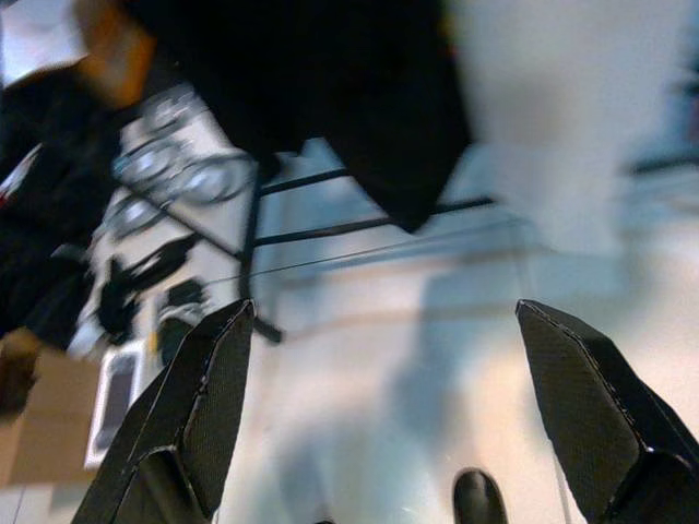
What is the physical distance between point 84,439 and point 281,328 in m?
0.501

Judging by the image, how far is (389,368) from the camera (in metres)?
0.749

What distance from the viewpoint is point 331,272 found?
33.13 inches

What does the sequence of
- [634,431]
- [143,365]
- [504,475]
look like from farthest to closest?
[143,365] > [504,475] > [634,431]

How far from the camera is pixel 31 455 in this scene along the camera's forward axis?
0.845 metres

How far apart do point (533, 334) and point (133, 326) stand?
1084 mm

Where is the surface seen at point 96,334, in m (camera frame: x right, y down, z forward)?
(-0.609, 0.190, 1.065)

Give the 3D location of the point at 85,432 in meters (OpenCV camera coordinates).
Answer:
(-0.553, 0.373, 0.927)

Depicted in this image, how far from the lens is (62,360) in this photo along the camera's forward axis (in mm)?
934

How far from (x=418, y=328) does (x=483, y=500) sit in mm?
269

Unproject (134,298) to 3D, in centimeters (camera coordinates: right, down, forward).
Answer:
(-51.5, 10.3, 106.2)

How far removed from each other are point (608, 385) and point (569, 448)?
0.064 ft

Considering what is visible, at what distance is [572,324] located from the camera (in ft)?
0.302

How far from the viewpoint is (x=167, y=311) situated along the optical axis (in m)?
0.963

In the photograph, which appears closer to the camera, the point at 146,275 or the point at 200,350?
the point at 200,350

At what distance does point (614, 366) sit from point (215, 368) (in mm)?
72

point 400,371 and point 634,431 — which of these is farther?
point 400,371

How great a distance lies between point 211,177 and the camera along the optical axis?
1086mm

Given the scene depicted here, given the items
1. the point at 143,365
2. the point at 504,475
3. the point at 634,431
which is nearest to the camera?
the point at 634,431

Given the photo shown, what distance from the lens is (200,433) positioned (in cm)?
7.2

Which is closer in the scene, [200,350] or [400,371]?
[200,350]

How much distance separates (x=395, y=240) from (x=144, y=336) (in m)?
0.614

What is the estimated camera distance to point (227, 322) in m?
0.094
